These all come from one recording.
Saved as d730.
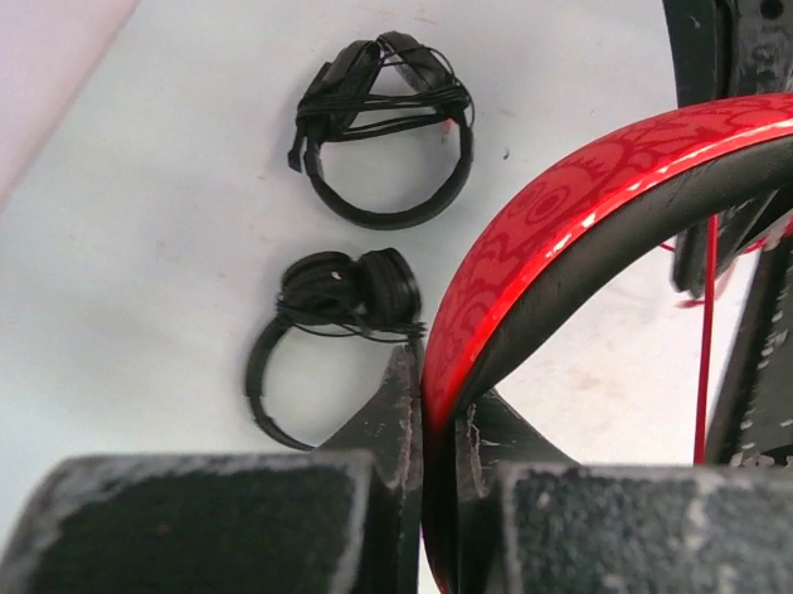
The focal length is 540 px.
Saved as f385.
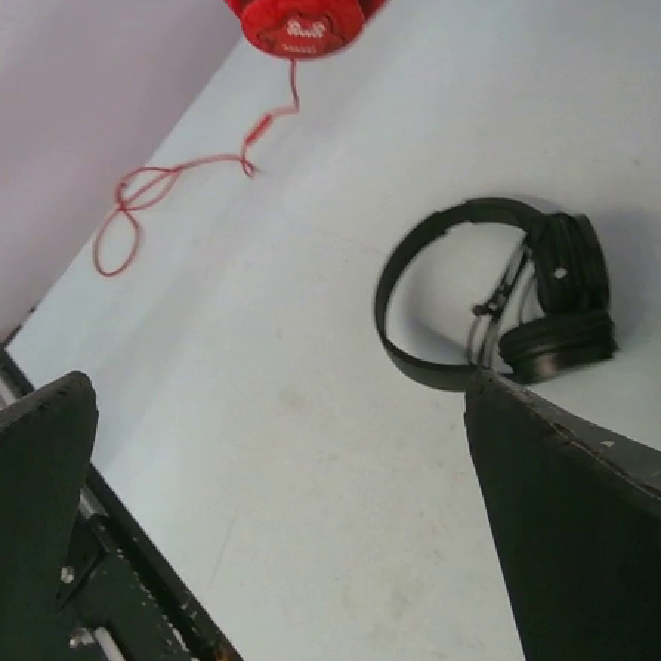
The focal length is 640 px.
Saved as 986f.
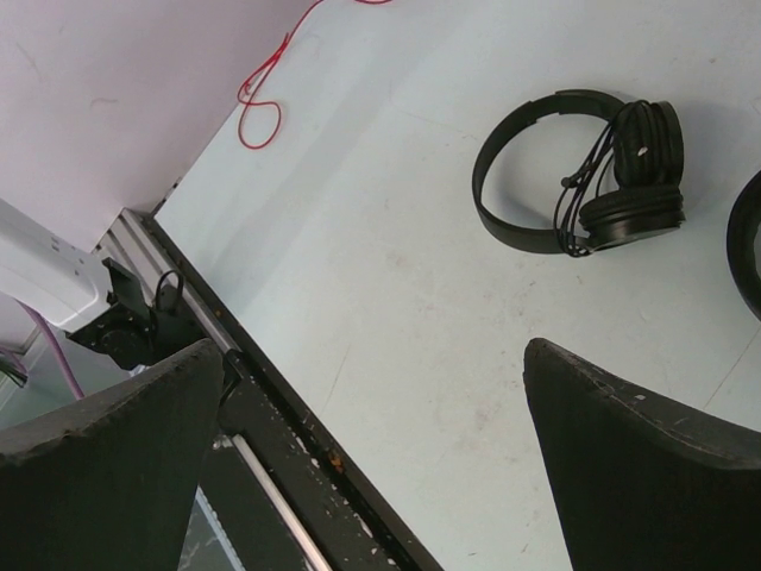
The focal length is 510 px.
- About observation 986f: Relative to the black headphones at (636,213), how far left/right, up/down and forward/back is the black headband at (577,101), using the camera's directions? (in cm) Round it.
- 0 cm to the left / 11 cm up / 10 cm forward
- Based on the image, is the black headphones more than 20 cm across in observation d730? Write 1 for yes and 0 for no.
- 0
